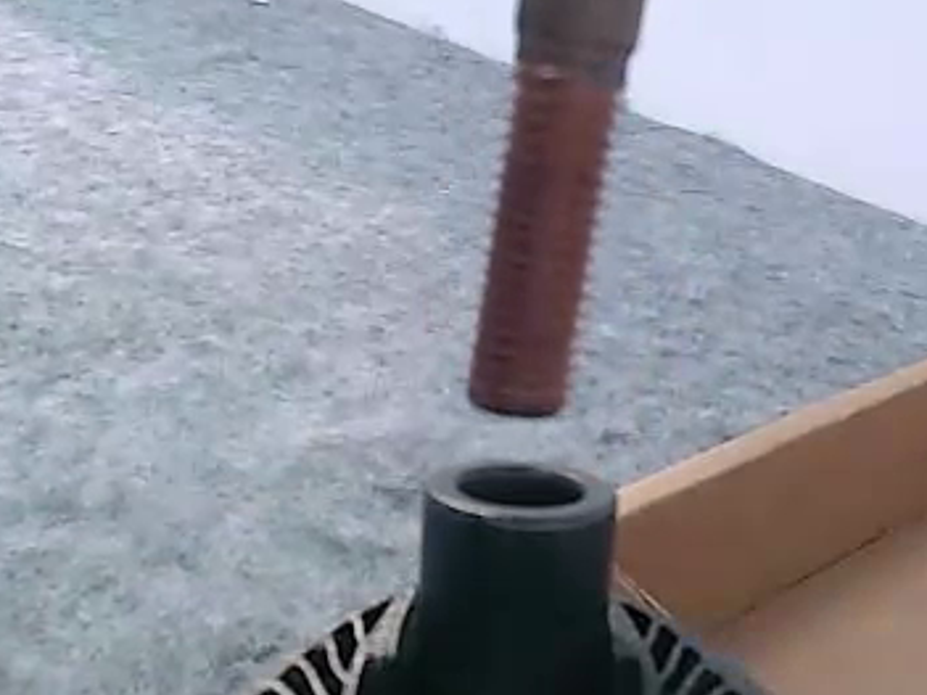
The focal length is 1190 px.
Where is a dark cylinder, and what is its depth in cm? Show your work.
Pixel: (505, 648)
Edge pixels: (405, 663), (611, 667)
Apparent size = sqrt((611 - 405)^2 + (667 - 663)^2) = 206 px
Real size ≈ 2.0 cm
Depth = focal length * real size / apparent size = 1190 * 2.0 / 206 = 11.6 cm
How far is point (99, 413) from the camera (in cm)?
25.3
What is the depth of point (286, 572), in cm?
21.9
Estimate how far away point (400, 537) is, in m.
0.234
